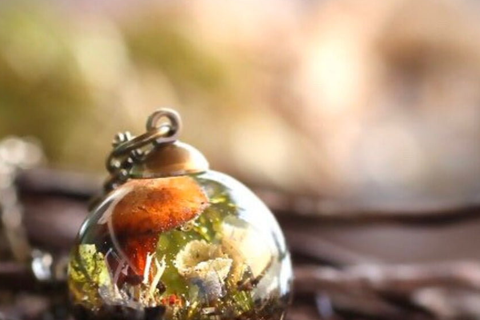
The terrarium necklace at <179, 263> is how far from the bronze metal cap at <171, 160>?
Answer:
approximately 1.1 centimeters
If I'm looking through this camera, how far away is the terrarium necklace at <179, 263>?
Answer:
approximately 8.9 centimeters
